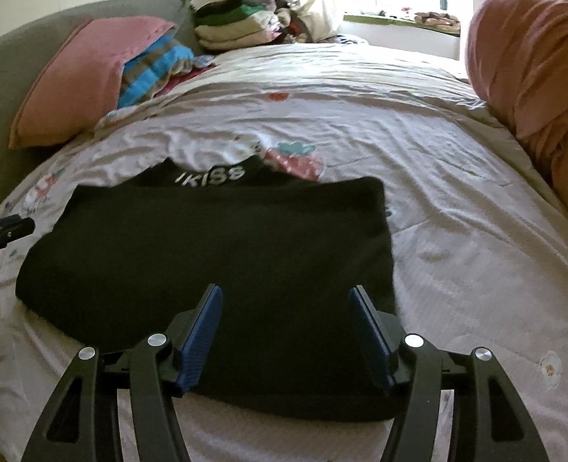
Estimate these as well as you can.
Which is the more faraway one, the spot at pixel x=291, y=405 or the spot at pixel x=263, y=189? the spot at pixel x=263, y=189
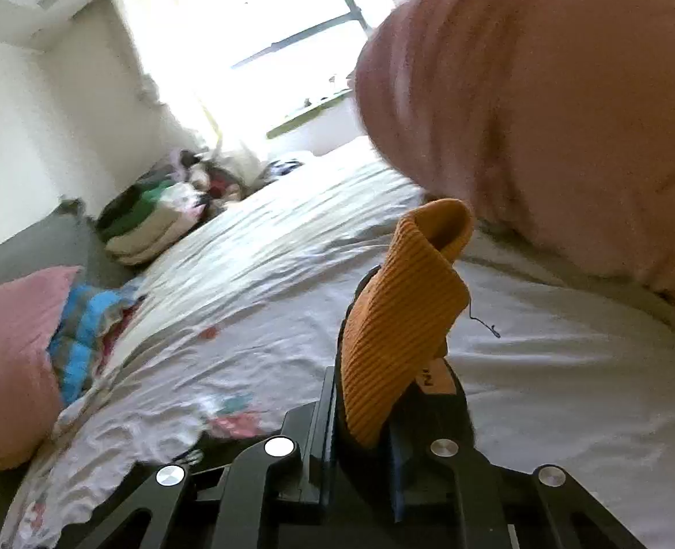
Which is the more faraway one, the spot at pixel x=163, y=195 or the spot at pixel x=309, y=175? the spot at pixel x=163, y=195
